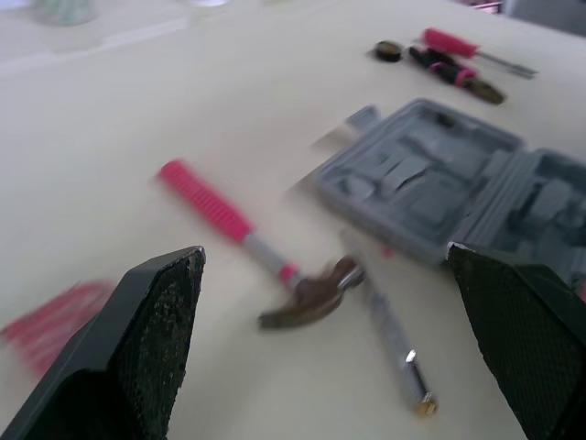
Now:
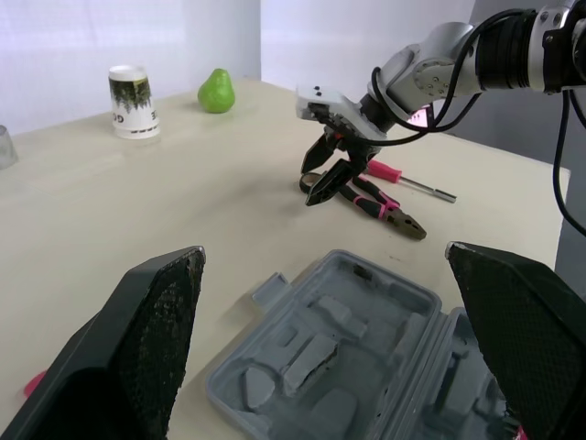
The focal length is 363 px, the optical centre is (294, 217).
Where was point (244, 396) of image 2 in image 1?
[347, 193]
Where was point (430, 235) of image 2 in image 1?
[509, 100]
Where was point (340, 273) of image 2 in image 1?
[423, 120]
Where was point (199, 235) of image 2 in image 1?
[281, 84]
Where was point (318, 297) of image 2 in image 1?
[404, 134]
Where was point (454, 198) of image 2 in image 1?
[533, 74]
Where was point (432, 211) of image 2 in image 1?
[510, 83]
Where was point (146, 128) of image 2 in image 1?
out of view
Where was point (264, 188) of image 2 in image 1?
[338, 52]
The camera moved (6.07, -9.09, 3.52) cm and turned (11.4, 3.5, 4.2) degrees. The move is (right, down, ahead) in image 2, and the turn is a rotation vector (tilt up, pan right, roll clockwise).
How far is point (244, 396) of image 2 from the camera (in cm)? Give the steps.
In image 1: (347, 193)
Lens distortion: small
Without the rotation = (347, 193) rotated by (-11.4, -3.5, -4.2) degrees = (325, 262)
Parallax in y = 262 - 396 = -134 px
Pixels from centre = 262 - 217 = 45 px
Depth = (focal length · move down - pixels from centre · move ahead) / parallax = (363 · (-9.09) - 45 · 3.52) / (-134) = (-3299.67 - 158.4) / (-134) = -3458.07 / (-134) = 25.8 cm
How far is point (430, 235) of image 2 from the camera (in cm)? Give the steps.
In image 1: (509, 100)
Lens distortion: small
Without the rotation = (509, 100) rotated by (-11.4, -3.5, -4.2) degrees = (465, 165)
Parallax in y = 165 - 235 = -70 px
Pixels from centre = 165 - 217 = -52 px
Depth = (focal length · move down - pixels from centre · move ahead) / parallax = (363 · (-9.09) - (-52) · 3.52) / (-70) = (-3299.67 - (-183.04)) / (-70) = -3116.63 / (-70) = 44.5 cm
